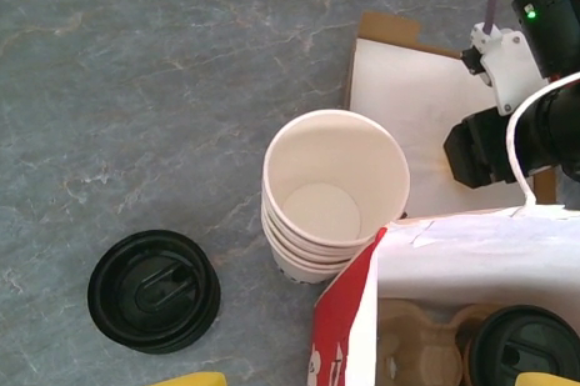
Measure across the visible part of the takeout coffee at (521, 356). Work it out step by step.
True span ≈ 8.8 cm
Edges: (465, 384), (574, 331)
Apparent span = √((574 - 465)² + (384 - 331)²) = 121 px
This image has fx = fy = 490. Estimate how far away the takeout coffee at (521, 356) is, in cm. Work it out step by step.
Distance = focal length · true span / apparent span = 490 · 8.8 / 121 = 35.6 cm
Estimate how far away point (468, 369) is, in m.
0.363
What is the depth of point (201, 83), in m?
0.492
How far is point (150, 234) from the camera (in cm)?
37.7
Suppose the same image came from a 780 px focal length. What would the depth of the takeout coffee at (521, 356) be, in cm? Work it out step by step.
Distance = focal length · true span / apparent span = 780 · 8.8 / 121 = 56.7 cm
